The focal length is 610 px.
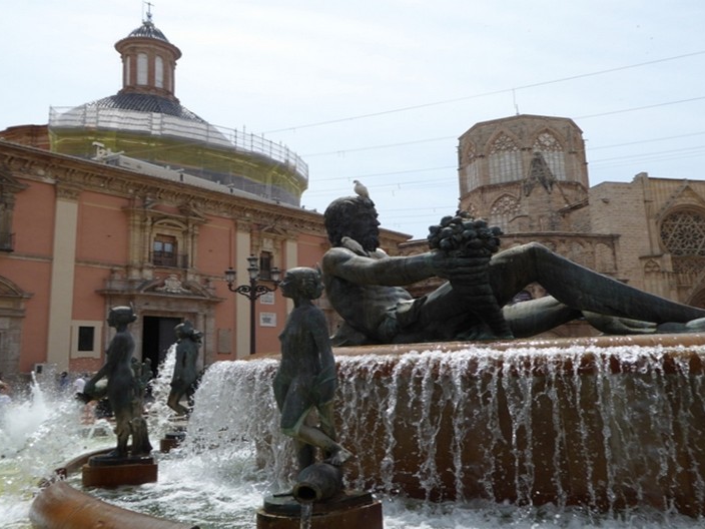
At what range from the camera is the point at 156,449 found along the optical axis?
293 inches

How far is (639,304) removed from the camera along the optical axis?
12.6ft

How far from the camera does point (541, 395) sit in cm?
330

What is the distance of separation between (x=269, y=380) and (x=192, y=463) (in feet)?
5.93

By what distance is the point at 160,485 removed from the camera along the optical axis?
15.4ft

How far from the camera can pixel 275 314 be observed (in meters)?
27.3

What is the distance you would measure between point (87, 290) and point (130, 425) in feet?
61.5

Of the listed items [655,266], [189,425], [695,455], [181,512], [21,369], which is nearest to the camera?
[695,455]

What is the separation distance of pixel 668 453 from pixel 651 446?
0.09 m

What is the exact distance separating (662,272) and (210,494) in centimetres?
3046

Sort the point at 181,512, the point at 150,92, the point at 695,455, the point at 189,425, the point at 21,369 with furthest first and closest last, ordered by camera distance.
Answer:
the point at 150,92 → the point at 21,369 → the point at 189,425 → the point at 181,512 → the point at 695,455

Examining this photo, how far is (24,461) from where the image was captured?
20.6 ft

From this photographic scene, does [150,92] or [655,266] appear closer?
[655,266]

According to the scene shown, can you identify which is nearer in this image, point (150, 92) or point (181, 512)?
point (181, 512)

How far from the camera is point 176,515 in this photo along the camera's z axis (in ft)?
12.0

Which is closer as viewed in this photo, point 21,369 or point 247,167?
point 21,369

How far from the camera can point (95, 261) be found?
73.2ft

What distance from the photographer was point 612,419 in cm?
318

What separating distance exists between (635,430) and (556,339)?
616mm

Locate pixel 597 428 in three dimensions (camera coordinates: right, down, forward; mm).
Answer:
(1291, 863, 3212)

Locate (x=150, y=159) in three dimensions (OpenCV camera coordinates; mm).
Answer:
(-10014, -5196, 30476)

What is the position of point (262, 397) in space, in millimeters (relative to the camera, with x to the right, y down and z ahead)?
(-648, 961, 4436)

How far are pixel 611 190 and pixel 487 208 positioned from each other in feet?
35.1
